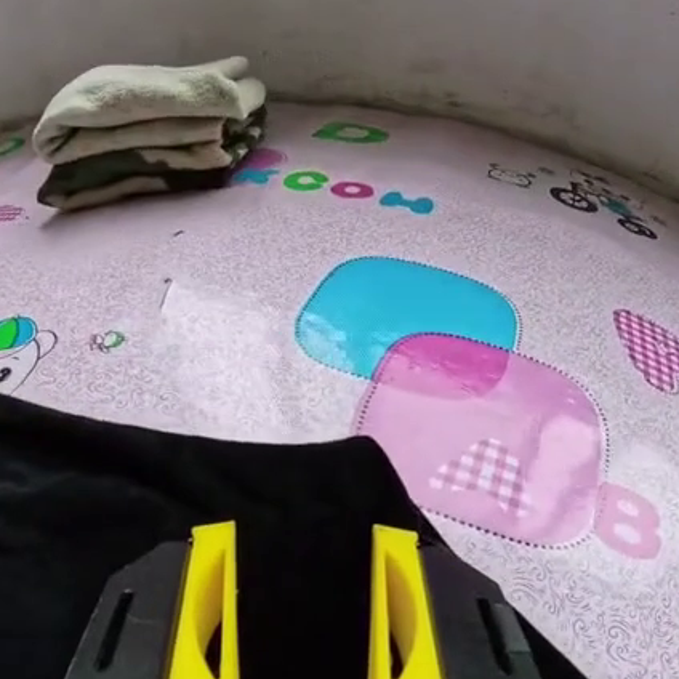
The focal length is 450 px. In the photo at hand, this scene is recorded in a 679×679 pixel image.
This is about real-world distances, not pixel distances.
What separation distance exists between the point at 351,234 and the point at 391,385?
0.17 metres

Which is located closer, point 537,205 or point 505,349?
point 505,349

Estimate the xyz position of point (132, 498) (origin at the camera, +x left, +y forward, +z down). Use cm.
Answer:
(9.3, 17.7, 6.5)

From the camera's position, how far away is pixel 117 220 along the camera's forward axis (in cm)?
41.9

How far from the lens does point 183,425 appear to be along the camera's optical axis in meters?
0.23

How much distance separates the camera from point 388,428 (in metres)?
0.23

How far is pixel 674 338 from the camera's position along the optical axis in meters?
0.32

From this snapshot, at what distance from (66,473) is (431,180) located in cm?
43.5

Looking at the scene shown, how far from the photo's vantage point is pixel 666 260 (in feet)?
1.39

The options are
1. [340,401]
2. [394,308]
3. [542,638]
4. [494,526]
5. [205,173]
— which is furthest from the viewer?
[205,173]

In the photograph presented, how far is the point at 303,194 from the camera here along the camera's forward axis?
43.8 cm

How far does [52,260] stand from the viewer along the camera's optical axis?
0.38 meters

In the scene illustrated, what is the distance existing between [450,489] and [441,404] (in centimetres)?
5.4

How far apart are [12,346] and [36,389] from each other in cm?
6.5

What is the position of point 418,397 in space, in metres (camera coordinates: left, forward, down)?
(-0.043, 0.245, 0.030)

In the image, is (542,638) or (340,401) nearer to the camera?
(542,638)

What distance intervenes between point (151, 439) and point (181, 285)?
6.02 inches

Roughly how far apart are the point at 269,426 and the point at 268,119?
57.0cm

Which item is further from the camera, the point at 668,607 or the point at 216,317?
the point at 216,317

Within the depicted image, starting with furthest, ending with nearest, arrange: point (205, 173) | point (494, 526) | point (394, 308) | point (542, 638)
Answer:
point (205, 173) → point (394, 308) → point (494, 526) → point (542, 638)

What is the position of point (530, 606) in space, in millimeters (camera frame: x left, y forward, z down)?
(-86, 158, 106)

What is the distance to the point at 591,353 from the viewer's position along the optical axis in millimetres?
287

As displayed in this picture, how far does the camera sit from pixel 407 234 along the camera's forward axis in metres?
0.38
